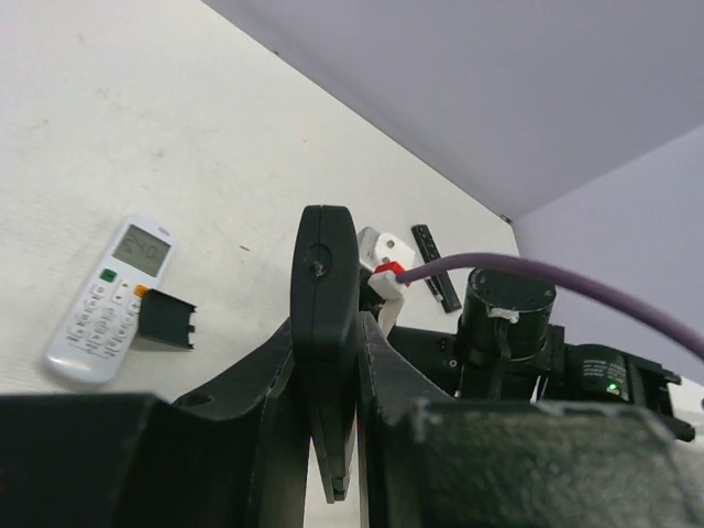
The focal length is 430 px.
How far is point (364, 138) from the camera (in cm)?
72.7
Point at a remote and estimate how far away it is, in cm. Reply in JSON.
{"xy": [89, 345], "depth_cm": 29.6}
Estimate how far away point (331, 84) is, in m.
0.731
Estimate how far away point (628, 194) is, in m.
0.897
